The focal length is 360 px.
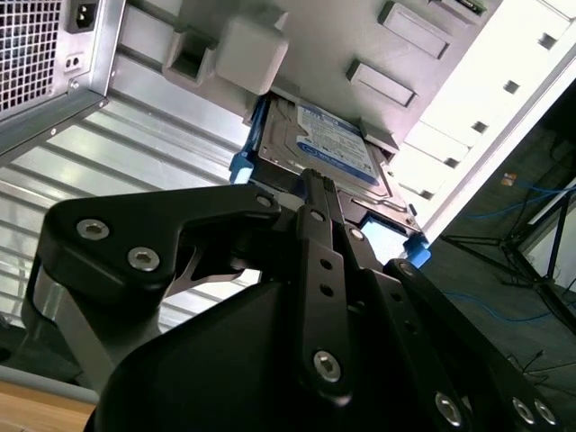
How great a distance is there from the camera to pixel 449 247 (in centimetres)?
137.7

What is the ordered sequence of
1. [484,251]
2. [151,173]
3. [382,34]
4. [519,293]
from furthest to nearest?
[519,293]
[484,251]
[151,173]
[382,34]

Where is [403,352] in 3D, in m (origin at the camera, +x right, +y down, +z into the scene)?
(0.025, 0.029, 0.074)

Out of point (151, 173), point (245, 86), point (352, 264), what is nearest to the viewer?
point (352, 264)

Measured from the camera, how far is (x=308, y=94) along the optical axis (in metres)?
0.30

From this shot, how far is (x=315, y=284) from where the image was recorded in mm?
84

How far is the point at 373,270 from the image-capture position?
10.3 cm

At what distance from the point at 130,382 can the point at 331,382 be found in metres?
0.03

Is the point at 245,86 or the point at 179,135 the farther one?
the point at 179,135

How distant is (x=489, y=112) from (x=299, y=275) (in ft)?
1.02

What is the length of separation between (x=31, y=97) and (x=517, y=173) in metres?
1.39

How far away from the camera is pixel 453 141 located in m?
0.33

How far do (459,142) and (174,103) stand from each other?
26.6 centimetres

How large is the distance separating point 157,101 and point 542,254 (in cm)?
137.7

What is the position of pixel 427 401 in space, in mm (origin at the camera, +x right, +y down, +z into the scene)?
(26, 34, 64)

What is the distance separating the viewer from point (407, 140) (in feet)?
1.09

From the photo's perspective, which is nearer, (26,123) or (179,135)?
(26,123)

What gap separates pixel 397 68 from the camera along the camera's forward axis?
289mm

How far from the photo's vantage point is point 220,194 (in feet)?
0.35

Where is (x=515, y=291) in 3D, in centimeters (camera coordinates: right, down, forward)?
(97.3, 32.9, 150.4)

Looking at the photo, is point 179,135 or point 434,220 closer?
point 179,135

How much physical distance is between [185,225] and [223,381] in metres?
0.04

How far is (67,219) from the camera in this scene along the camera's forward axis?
0.07 meters
